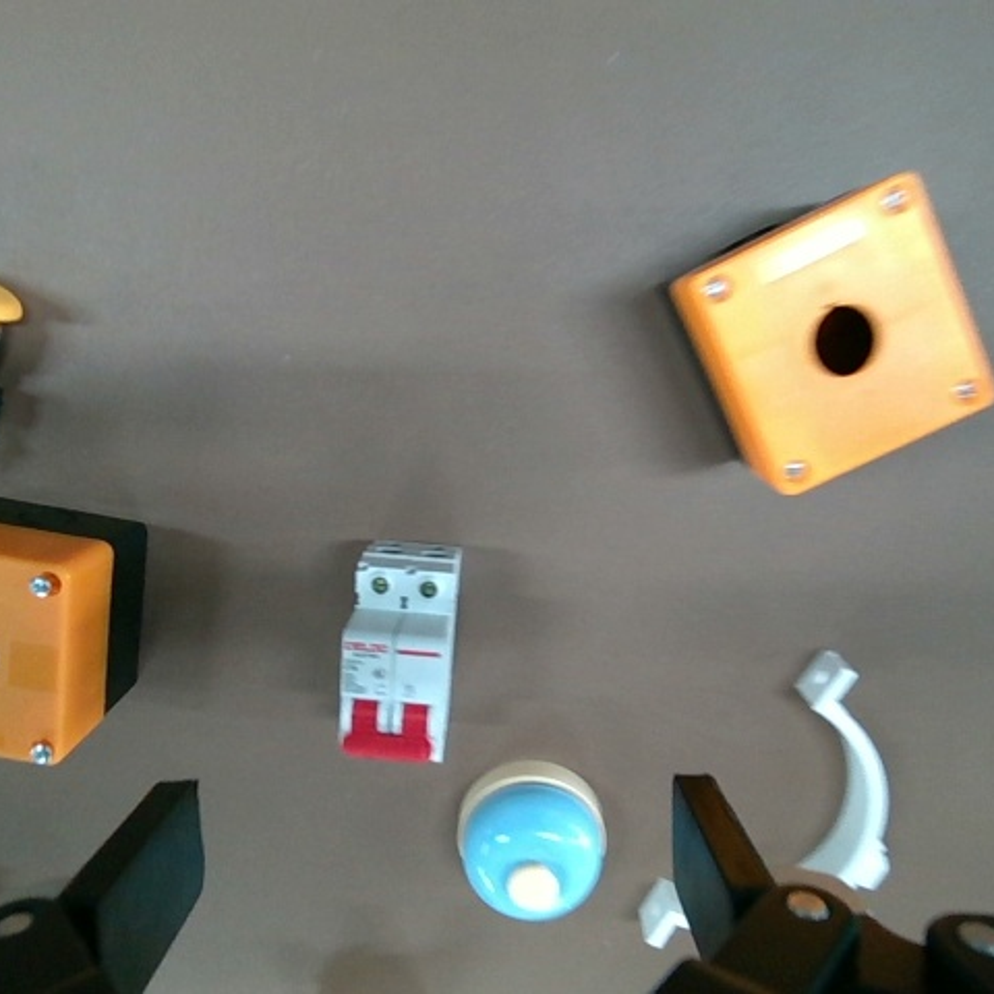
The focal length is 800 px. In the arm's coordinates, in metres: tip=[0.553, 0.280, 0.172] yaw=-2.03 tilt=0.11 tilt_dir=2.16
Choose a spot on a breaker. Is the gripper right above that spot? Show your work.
Breaker: at (398, 636)
Going straight down, the gripper lands at: (481, 556)
Error right in the picture ≈ -0.026 m
Error up in the picture ≈ -0.011 m
Picture right, in the arm's axes = (cos(yaw), sin(yaw)) = (cos(-2.03), sin(-2.03)) = (-0.443, -0.896)
Picture up, in the arm's axes = (-sin(yaw), cos(yaw)) = (0.896, -0.443)
Move = error right × picture right + error up × picture up = -0.026 × (-0.443, -0.896) + (-0.011) × (0.896, -0.443) = (0.002, 0.028) m
Target = tip + move = (0.553, 0.280) + (0.002, 0.028) = (0.555, 0.308) m
Distance to move = √(0.002² + 0.028²) = 0.028 m
Lined up (within 0.02 m)? 0.028 ≥ 0.02, so no
